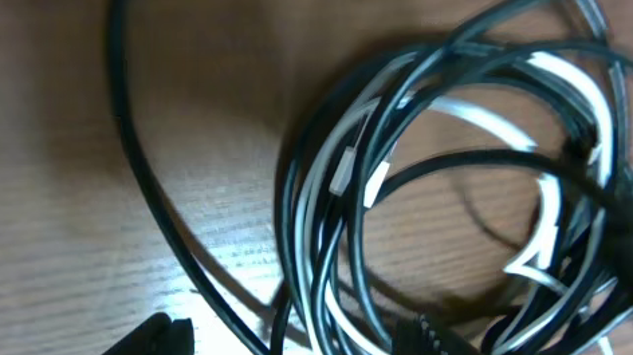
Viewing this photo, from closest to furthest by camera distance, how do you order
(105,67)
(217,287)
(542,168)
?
(105,67) < (217,287) < (542,168)

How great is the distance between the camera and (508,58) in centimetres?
14.8

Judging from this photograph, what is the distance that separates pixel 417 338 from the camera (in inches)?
3.72

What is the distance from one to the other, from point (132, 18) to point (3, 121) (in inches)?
1.85

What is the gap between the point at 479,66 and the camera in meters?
0.14

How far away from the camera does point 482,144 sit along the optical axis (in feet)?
0.56

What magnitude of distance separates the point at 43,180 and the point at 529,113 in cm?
17.2

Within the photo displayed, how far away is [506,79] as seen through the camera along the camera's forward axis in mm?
158

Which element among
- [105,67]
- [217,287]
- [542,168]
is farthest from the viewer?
[542,168]

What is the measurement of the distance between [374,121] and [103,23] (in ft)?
0.27

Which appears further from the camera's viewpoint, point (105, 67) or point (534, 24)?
point (534, 24)

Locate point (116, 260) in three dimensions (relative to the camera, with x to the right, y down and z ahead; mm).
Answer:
(-64, 27, 135)

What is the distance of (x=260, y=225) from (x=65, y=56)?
7.8 centimetres

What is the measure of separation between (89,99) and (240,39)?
49 millimetres

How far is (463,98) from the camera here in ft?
0.53

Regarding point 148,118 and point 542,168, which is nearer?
point 148,118

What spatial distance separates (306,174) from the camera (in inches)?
5.81

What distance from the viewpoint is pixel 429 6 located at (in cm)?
15.2

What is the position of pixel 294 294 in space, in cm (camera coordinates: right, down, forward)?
(-0.8, 4.0, 14.8)

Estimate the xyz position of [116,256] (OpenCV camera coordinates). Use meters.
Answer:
(-0.064, 0.025, 0.135)

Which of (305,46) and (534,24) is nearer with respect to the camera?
(305,46)

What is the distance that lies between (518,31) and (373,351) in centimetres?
12.8

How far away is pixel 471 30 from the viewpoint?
0.15 m
